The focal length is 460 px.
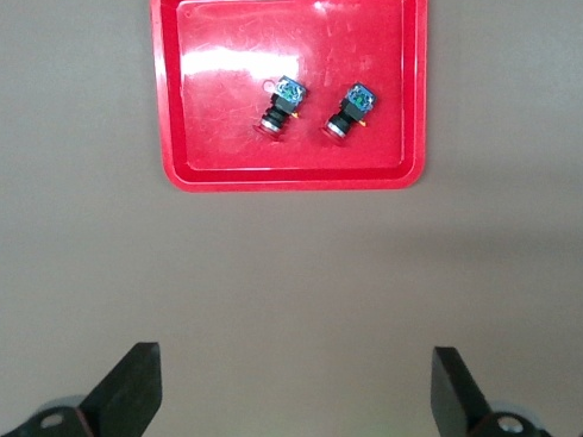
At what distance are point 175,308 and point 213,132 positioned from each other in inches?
10.13

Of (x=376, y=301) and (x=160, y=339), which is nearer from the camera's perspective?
(x=376, y=301)

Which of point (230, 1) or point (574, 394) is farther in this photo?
point (574, 394)

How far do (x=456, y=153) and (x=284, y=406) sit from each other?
0.443 metres

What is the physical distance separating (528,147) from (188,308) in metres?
0.517

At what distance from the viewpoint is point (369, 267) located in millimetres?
637

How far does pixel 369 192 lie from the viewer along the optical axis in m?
0.612

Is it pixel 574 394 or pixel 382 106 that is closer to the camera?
pixel 382 106

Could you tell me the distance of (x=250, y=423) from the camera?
710 mm

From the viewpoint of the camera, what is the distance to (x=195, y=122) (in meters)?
0.612

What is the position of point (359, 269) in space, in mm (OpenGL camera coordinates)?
(96, -71, -639)

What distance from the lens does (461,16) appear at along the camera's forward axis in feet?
1.799

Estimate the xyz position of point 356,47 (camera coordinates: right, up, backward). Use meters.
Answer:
(0.082, 0.217, -0.569)

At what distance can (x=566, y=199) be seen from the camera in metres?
0.589

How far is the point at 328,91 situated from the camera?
0.585 metres

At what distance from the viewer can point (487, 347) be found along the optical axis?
0.648 metres

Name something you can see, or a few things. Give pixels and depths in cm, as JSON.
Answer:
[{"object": "red tray", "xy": [217, 141], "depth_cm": 61.5}]

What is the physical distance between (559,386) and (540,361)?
0.051m
